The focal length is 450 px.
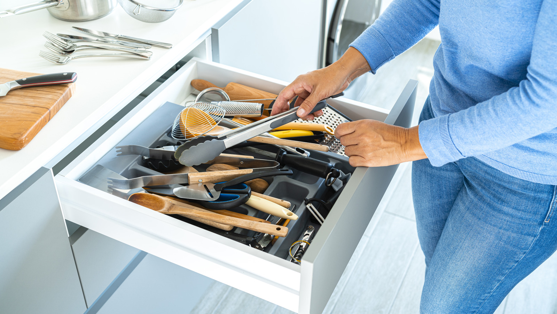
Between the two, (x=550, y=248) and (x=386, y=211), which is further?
(x=386, y=211)

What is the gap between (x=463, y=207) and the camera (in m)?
0.88

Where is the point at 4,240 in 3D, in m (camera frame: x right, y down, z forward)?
(-0.44, 0.14, 0.73)

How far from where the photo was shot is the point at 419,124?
769mm

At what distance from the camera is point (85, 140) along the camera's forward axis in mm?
1089

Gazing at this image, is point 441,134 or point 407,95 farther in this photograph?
point 407,95

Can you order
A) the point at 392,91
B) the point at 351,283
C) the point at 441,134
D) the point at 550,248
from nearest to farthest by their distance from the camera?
the point at 441,134
the point at 550,248
the point at 351,283
the point at 392,91

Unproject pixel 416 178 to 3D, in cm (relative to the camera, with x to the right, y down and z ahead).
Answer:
(31, 5, 102)

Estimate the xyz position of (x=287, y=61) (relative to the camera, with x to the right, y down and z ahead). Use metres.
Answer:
(0.03, -0.35, 1.67)

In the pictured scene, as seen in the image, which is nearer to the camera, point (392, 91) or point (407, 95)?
point (407, 95)

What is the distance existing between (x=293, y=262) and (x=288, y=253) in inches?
0.8

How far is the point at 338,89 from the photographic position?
3.14ft

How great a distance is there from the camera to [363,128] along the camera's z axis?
2.60 feet

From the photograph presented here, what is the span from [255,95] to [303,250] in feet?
1.44

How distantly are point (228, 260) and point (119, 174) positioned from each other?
0.29 metres

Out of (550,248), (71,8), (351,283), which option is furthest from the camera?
(351,283)

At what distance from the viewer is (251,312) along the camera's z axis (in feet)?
4.75

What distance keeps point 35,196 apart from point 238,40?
72 centimetres

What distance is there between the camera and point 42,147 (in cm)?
75

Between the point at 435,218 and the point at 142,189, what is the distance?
63cm

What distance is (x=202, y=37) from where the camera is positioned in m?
1.12

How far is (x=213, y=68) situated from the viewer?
1.12 metres

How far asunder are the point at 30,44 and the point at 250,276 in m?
0.72
